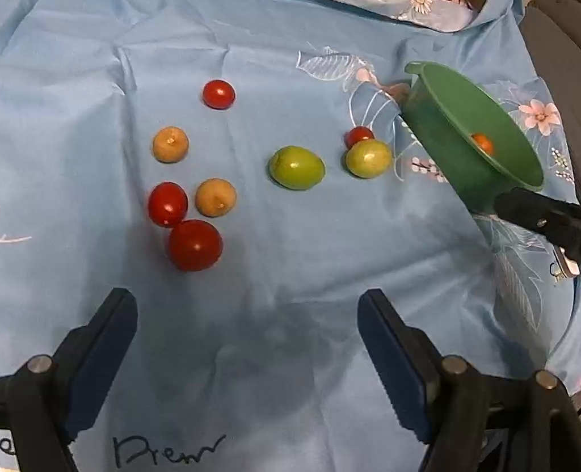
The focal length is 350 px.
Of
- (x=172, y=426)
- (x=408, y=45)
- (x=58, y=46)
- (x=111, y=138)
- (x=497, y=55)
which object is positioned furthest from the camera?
(x=497, y=55)

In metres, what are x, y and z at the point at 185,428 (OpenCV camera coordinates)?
(-0.045, 0.090, 0.137)

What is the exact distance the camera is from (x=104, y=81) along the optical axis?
0.698 ft

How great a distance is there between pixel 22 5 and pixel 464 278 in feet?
1.757

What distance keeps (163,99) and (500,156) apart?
436mm

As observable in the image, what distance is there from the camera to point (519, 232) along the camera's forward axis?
379mm

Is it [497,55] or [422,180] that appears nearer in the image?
[422,180]

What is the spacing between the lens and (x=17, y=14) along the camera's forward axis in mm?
236

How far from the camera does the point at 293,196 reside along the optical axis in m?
0.270

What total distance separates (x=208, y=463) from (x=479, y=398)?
122mm

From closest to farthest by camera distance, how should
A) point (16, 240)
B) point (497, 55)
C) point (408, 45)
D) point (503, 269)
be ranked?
point (16, 240) < point (503, 269) < point (408, 45) < point (497, 55)

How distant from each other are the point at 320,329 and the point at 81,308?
0.450 feet

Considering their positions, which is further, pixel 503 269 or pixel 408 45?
pixel 408 45

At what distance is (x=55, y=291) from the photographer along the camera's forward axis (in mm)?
159

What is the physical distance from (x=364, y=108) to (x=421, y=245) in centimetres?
16.8

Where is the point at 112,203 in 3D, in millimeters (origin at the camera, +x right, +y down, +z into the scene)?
(-106, -18, 188)

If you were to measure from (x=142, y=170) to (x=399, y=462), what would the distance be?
0.262 metres

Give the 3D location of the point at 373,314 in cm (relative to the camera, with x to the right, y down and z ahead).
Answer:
(2.6, 2.4, 10.4)

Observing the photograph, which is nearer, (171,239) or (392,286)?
(171,239)

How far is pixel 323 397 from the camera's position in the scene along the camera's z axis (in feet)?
0.585

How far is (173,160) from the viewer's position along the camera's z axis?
0.237 meters

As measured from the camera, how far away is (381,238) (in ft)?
0.915

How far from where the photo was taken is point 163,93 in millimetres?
276
